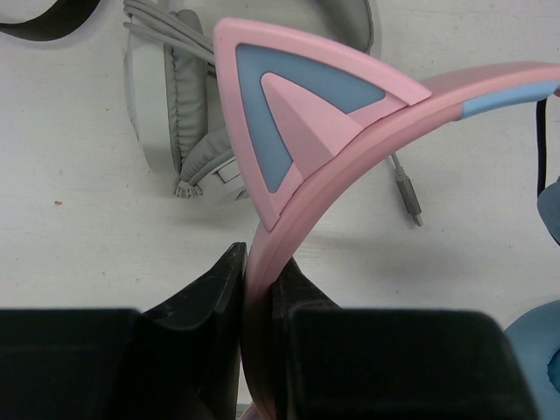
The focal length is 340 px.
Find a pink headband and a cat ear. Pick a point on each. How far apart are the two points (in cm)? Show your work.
Pink headband: pixel (335, 133), depth ≈ 8.6 cm
Cat ear: pixel (300, 92), depth ≈ 8.4 cm
Gap across the image ≈ 1.3 cm
Depth gap = 8.6 − 8.4 = 0.2 cm
Distance = √(gap across the image² + depth gap²) = √(1.3² + 0.2²) = 1.3 cm
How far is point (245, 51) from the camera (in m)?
0.08
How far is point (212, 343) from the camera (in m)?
0.07
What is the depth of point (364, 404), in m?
0.03
